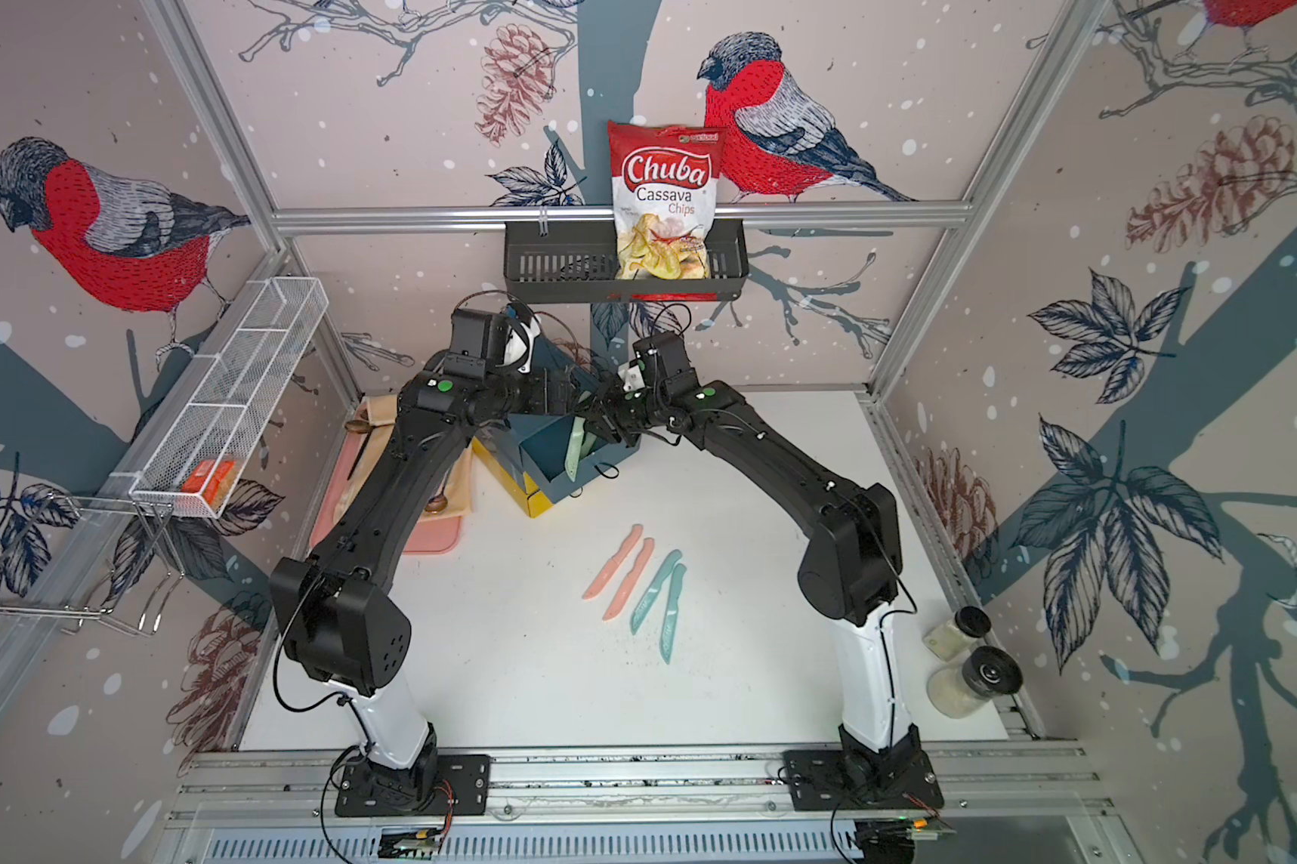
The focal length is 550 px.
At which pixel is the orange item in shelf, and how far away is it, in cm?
(216, 489), 66.8 cm
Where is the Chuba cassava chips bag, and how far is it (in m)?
(665, 177), 0.833 m
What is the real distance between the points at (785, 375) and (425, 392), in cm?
93.4
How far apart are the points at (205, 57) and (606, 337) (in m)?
0.783
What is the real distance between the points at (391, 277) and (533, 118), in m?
0.413
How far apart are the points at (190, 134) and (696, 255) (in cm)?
76.6
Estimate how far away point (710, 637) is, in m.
0.882
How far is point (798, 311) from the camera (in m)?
1.156
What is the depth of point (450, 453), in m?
0.562
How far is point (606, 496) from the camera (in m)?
1.020
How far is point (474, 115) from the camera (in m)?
0.856
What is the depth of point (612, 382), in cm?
80.5
